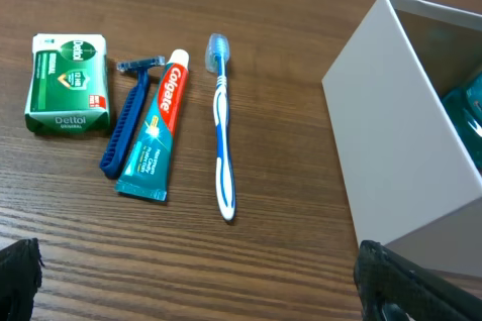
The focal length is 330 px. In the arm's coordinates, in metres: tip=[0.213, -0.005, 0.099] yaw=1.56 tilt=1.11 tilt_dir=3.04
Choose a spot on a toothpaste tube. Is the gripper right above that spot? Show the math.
Toothpaste tube: pixel (141, 183)
Spot straight below the gripper: (158, 319)
Offset right in the image ~ -0.019 m
Offset up in the image ~ 0.082 m
Image right, in the arm's axes = (cos(yaw), sin(yaw)) = (cos(1.56), sin(1.56)) = (0.011, 1.000)
Image up, in the arm's axes = (-sin(yaw), cos(yaw)) = (-1.000, 0.011)
Move = offset right * image right + offset up * image up = -0.019 * (0.011, 1.000) + 0.082 * (-1.000, 0.011) = (-0.082, -0.018) m
Target = tip + move = (0.213, -0.005) + (-0.082, -0.018) = (0.131, -0.023) m
Distance to move = sqrt((-0.082)**2 + (-0.018)**2) = 0.084 m
Lined up (within 0.02 m)? 0.084 >= 0.02, so no
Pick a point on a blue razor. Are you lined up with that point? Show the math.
Blue razor: pixel (112, 161)
Spot straight below the gripper: (158, 319)
Offset right in the image ~ -0.041 m
Offset up in the image ~ 0.096 m
Image right, in the arm's axes = (cos(yaw), sin(yaw)) = (cos(1.56), sin(1.56)) = (0.011, 1.000)
Image up, in the arm's axes = (-sin(yaw), cos(yaw)) = (-1.000, 0.011)
Move = offset right * image right + offset up * image up = -0.041 * (0.011, 1.000) + 0.096 * (-1.000, 0.011) = (-0.096, -0.040) m
Target = tip + move = (0.213, -0.005) + (-0.096, -0.040) = (0.117, -0.045) m
Distance to move = sqrt((-0.096)**2 + (-0.040)**2) = 0.104 m
Lined up (within 0.02 m)? 0.104 >= 0.02, so no
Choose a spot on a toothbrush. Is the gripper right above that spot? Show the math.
Toothbrush: pixel (217, 49)
Spot straight below the gripper: (158, 319)
Offset right in the image ~ 0.034 m
Offset up in the image ~ 0.221 m
Image right, in the arm's axes = (cos(yaw), sin(yaw)) = (cos(1.56), sin(1.56)) = (0.011, 1.000)
Image up, in the arm's axes = (-sin(yaw), cos(yaw)) = (-1.000, 0.011)
Move = offset right * image right + offset up * image up = 0.034 * (0.011, 1.000) + 0.221 * (-1.000, 0.011) = (-0.221, 0.036) m
Target = tip + move = (0.213, -0.005) + (-0.221, 0.036) = (-0.008, 0.031) m
Distance to move = sqrt((-0.221)**2 + 0.036**2) = 0.224 m
Lined up (within 0.02 m)? 0.224 >= 0.02, so no
